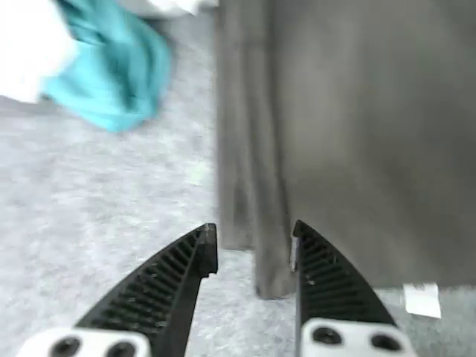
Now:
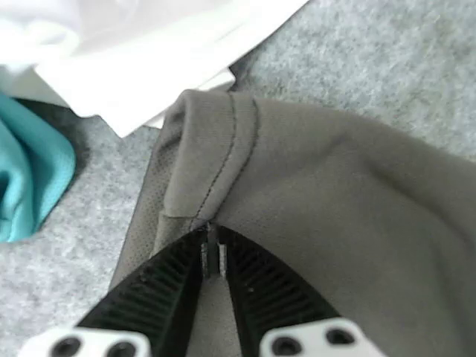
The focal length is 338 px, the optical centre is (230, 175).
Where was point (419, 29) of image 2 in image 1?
out of view
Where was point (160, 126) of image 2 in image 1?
[217, 5]
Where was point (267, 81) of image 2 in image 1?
out of view
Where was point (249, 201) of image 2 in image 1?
[291, 34]
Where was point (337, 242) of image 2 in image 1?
[366, 40]
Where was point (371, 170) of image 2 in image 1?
out of view
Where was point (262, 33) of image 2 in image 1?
out of view
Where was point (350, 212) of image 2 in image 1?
[368, 15]
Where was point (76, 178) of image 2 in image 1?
[176, 67]
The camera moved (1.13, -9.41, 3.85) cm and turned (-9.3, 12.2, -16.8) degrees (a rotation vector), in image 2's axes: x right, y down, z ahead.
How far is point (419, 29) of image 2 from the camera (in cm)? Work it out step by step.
In image 1: out of view, so can't triangulate
Estimated depth ≈ 10.7 cm
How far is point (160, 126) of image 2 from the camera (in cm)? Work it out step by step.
In image 1: (217, 5)
Lens distortion: small
Without the rotation = (217, 5) rotated by (9.3, -12.2, 16.8) degrees = (204, -81)
Parallax in y = -81 - 126 = -207 px
Pixels from centre = -81 - 175 = -256 px
Depth = (focal length × move down - pixels from centre × move ahead) / parallax = (338 × (-9.41) - (-256) × 3.85) / (-207) = (-3180.58 - (-985.6)) / (-207) = -2194.98 / (-207) = 10.6 cm
